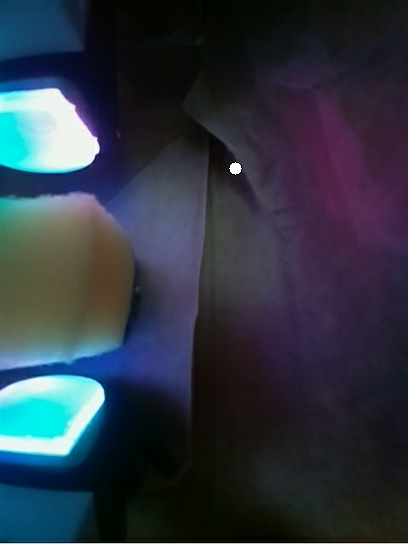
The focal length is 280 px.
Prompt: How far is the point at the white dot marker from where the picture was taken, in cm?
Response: 9.7 centimetres

